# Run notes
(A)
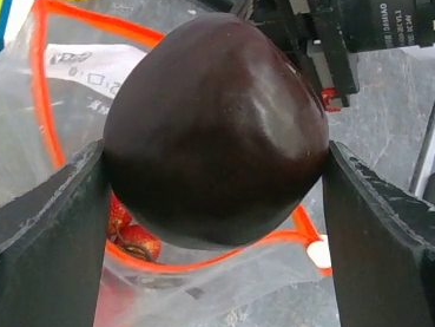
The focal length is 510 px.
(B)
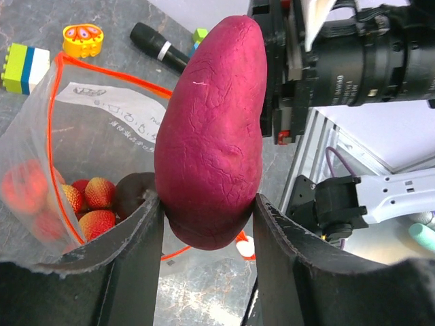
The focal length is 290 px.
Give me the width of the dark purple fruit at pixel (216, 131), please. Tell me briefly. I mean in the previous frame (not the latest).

roughly 2.3 inches

